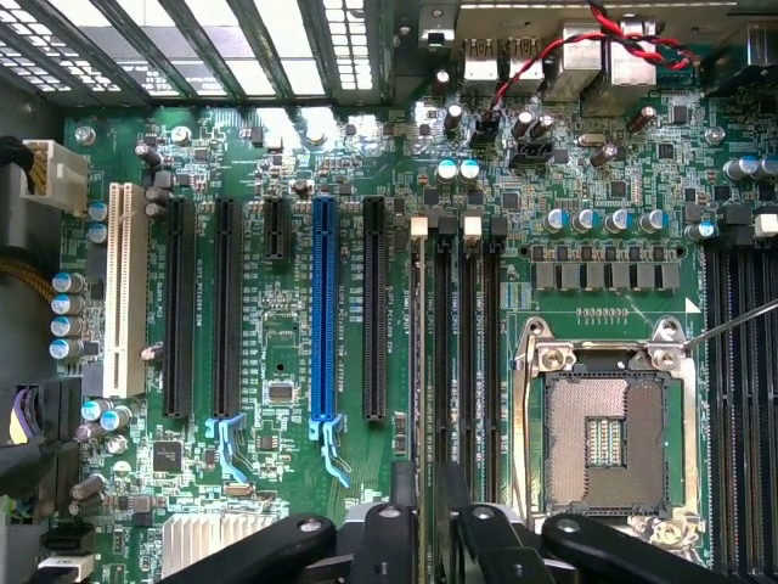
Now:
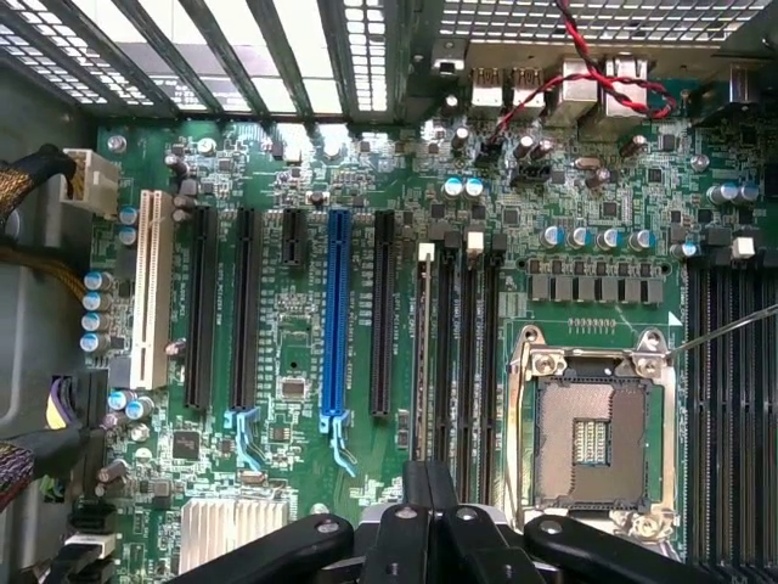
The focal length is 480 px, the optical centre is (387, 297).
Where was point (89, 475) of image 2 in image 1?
[62, 492]
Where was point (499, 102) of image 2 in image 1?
[494, 76]
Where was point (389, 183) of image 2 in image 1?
[378, 168]
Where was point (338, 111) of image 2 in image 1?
[320, 92]
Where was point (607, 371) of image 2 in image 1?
[620, 365]
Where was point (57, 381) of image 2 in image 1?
[22, 392]
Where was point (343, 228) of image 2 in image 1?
[329, 217]
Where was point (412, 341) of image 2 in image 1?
[408, 338]
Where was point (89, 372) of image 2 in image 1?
[59, 381]
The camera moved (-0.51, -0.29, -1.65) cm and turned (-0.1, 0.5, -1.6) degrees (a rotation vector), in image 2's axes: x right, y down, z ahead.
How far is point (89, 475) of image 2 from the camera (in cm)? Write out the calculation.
Match in image 1: (62, 492)
Lens distortion: small
Corrected for the turn = (62, 492) rotated by (0.1, -0.5, 1.6) degrees = (51, 483)
Parallax in x = 51 − 89 = -38 px
Pixels from centre = 51 − 387 = -336 px
Depth = (focal length × move right − pixels from centre × move ahead) / parallax = (480 × (-0.51) − (-336) × (-1.65)) / (-38) = (-244.8 − 554.4) / (-38) = -799.2 / (-38) = 21.0 cm
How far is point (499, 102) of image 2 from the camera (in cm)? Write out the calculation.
Match in image 1: (494, 76)
Lens distortion: small
Corrected for the turn = (494, 76) rotated by (0.1, -0.5, 1.6) degrees = (496, 78)
Parallax in y = 78 − 102 = -24 px
Pixels from centre = 78 − 297 = -219 px
Depth = (focal length × move down − pixels from centre × move ahead) / parallax = (480 × (-0.29) − (-219) × (-1.65)) / (-24) = (-139.2 − 361.35) / (-24) = -500.55 / (-24) = 20.9 cm
